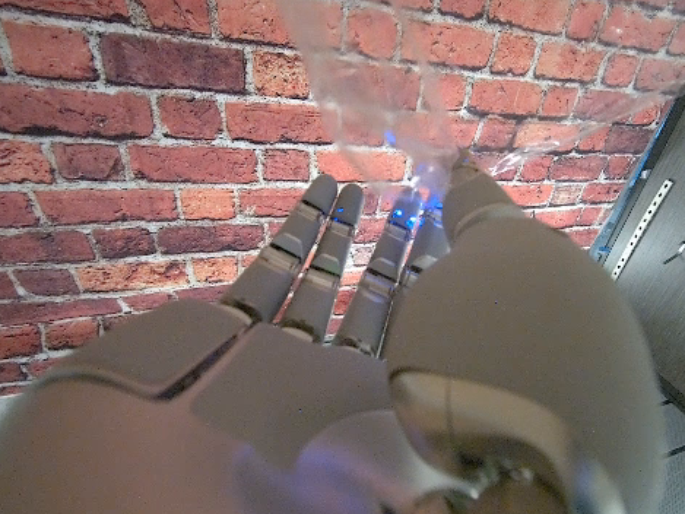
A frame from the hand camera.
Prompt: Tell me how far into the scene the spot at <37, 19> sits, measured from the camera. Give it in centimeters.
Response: approx. 46.6 centimeters

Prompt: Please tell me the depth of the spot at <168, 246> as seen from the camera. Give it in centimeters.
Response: approx. 65.6 centimeters

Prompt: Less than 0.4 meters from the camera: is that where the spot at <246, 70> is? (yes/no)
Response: no

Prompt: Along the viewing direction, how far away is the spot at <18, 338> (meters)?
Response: approx. 0.693 meters

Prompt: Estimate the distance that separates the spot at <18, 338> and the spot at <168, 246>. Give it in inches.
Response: approx. 13.2 inches

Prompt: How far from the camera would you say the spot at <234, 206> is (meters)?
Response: approx. 0.640 meters

